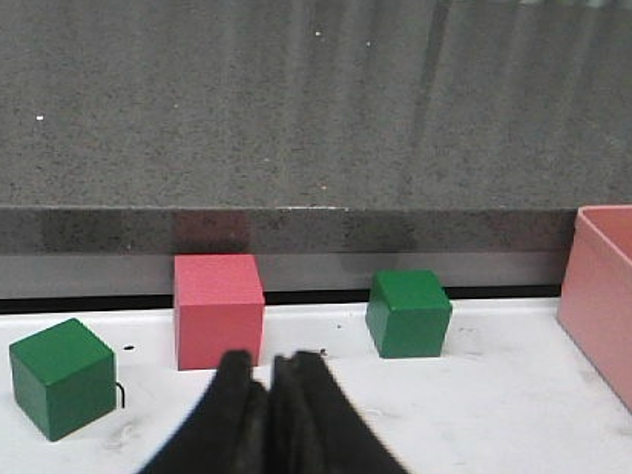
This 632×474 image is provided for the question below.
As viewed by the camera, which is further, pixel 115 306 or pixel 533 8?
pixel 533 8

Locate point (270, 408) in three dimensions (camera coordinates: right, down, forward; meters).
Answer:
(-0.007, 0.026, 0.115)

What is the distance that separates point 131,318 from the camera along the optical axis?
0.57 meters

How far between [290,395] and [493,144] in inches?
25.08

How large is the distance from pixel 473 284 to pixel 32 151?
1.230ft

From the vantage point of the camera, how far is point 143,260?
22.09 inches

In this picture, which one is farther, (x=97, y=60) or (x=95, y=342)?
(x=97, y=60)

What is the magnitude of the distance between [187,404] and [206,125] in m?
0.27

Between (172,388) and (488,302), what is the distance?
28.4cm

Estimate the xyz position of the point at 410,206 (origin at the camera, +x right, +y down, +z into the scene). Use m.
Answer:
(0.073, -0.024, 0.590)

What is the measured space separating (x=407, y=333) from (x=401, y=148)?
19.0 cm

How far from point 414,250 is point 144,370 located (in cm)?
23.0

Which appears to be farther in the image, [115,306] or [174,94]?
[174,94]

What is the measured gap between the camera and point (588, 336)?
23.49 inches

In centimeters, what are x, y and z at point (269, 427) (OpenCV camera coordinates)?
(-0.7, 2.8, 11.0)

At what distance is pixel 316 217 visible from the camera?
570mm

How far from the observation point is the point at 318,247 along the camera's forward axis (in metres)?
0.59

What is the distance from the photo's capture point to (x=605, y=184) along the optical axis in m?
0.67

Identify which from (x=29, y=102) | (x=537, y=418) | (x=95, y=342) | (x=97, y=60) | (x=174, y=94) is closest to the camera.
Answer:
(x=95, y=342)

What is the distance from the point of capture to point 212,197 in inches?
22.15

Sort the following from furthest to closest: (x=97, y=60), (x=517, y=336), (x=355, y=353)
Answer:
(x=97, y=60) > (x=517, y=336) > (x=355, y=353)

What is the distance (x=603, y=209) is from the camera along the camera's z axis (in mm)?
598

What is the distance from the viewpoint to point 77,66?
743 mm
